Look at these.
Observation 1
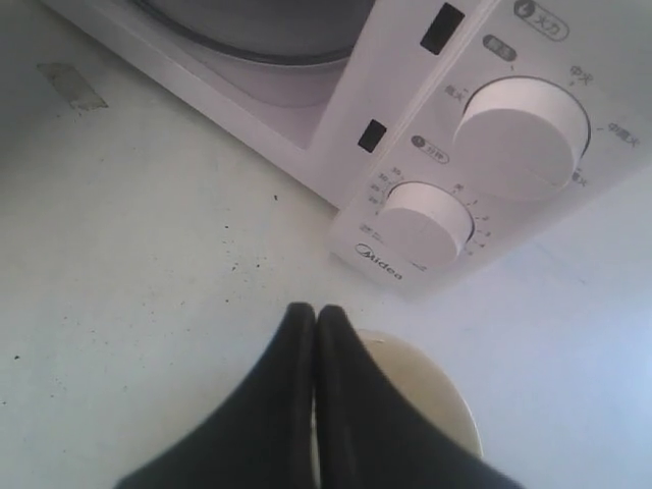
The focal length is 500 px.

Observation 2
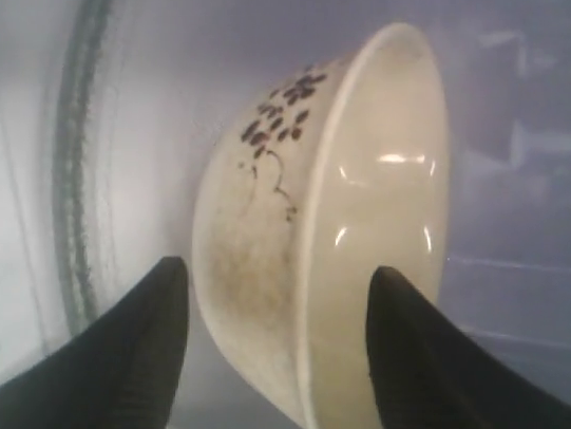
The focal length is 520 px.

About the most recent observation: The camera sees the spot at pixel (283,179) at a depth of 11.1 cm.
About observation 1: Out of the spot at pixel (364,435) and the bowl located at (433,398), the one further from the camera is the bowl located at (433,398).
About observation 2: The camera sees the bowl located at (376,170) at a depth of 18.9 cm.
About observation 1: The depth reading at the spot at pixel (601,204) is 49.9 cm.
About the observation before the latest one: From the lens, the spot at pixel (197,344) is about 32.3 cm away.
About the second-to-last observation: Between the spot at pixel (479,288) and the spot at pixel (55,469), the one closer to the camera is the spot at pixel (55,469).
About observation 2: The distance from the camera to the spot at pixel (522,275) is 35.7 cm.
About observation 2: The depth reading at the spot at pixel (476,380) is 7.9 cm.
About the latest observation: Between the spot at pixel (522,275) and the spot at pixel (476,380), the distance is 30.8 cm.
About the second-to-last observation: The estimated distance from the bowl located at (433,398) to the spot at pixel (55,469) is 21.1 cm.
